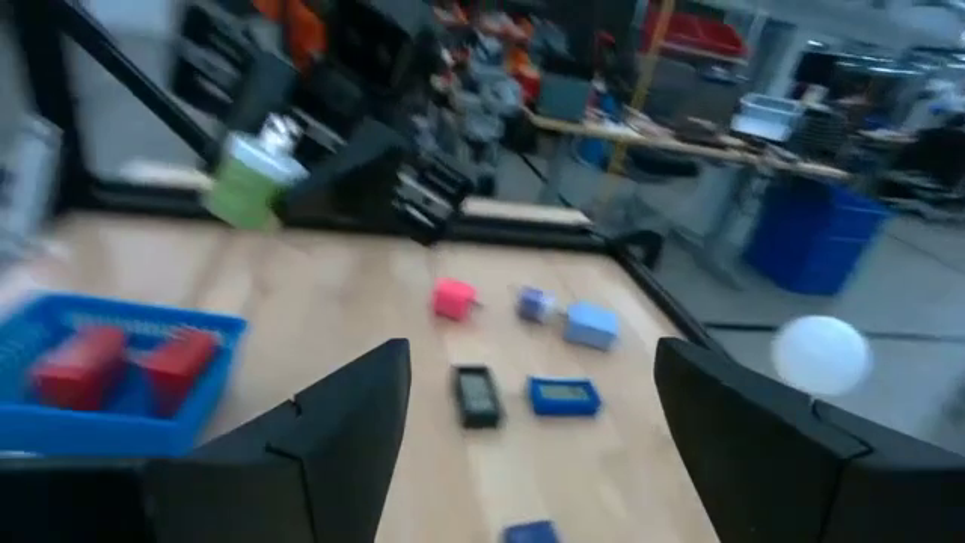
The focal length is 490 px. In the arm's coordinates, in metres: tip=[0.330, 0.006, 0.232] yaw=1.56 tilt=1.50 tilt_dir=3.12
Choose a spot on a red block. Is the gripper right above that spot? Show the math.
Red block: pixel (76, 374)
Where the gripper would land: below the picture
Error right in the picture ≈ -0.252 m
Error up in the picture ≈ 0.161 m
Picture right, in the arm's axes = (cos(yaw), sin(yaw)) = (cos(1.56), sin(1.56)) = (0.011, 1.000)
Picture up, in the arm's axes = (-sin(yaw), cos(yaw)) = (-1.000, 0.011)
Move = error right · picture right + error up · picture up = -0.252 · (0.011, 1.000) + 0.161 · (-1.000, 0.011) = (-0.164, -0.250) m
Goal = tip + move = (0.330, 0.006) + (-0.164, -0.250) = (0.166, -0.244) m
Distance to move = √((-0.164)² + (-0.250)²) = 0.299 m
Lined up (within 0.02 m)? 0.299 ≥ 0.02, so no
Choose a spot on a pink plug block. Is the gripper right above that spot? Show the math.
Pink plug block: pixel (454, 294)
Where the gripper would land: below the picture
Error right in the picture ≈ -0.018 m
Error up in the picture ≈ 0.373 m
Picture right, in the arm's axes = (cos(yaw), sin(yaw)) = (cos(1.56), sin(1.56)) = (0.011, 1.000)
Picture up, in the arm's axes = (-sin(yaw), cos(yaw)) = (-1.000, 0.011)
Move = error right · picture right + error up · picture up = -0.018 · (0.011, 1.000) + 0.373 · (-1.000, 0.011) = (-0.373, -0.014) m
Goal = tip + move = (0.330, 0.006) + (-0.373, -0.014) = (-0.043, -0.008) m
Distance to move = √((-0.373)² + (-0.014)²) = 0.373 m
Lined up (within 0.02 m)? 0.373 ≥ 0.02, so no
